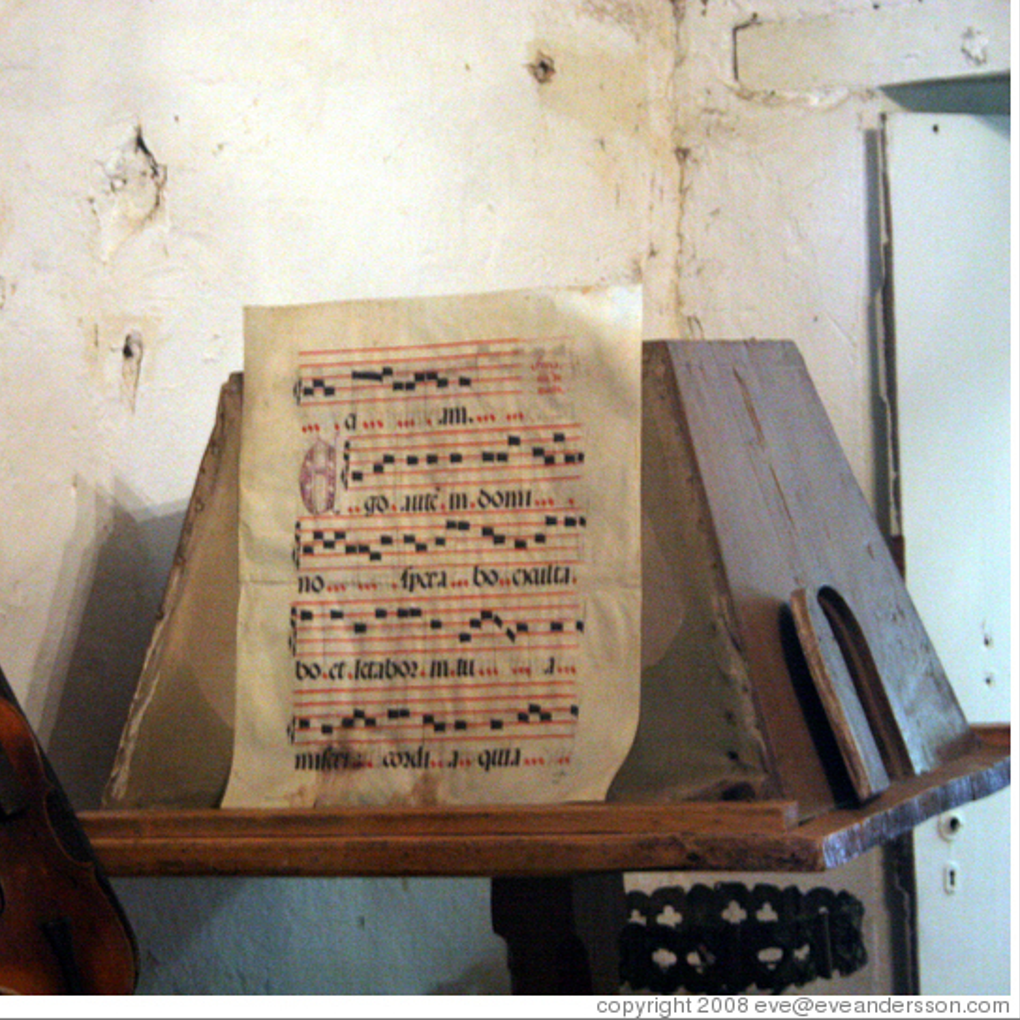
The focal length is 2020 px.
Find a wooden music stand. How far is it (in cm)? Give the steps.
Position in the image: (727, 680)
Edge pixels: (111, 868), (893, 560)
Size in pixels = √((893 - 111)² + (868 - 560)²) = 840 px
Actual size ≈ 82.4 cm
Distance from the camera = focal length × actual size / size in pixels = 2020 × 82.4 / 840 = 198.2 cm
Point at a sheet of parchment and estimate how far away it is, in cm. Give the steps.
Position in the image: (438, 551)
Edge pixels: (404, 803), (476, 295)
Size in pixels = √((476 - 404)² + (803 - 295)²) = 513 px
Actual size ≈ 50.5 cm
Distance from the camera = focal length × actual size / size in pixels = 2020 × 50.5 / 513 = 198.8 cm
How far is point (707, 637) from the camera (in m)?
1.96
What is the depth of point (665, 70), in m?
2.85
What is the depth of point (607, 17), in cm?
283.9
